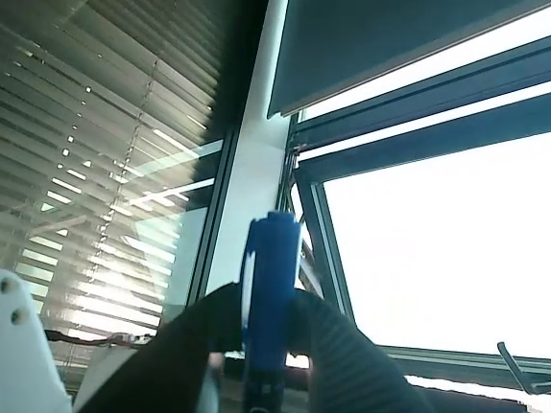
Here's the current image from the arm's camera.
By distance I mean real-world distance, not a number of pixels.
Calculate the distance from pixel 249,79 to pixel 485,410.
74.4 cm
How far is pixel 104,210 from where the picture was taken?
69.4 cm
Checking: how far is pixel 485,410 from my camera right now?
38.3 cm
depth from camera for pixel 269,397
12.0 cm
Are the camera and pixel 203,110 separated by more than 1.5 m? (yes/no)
no
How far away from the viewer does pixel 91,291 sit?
66.5 cm
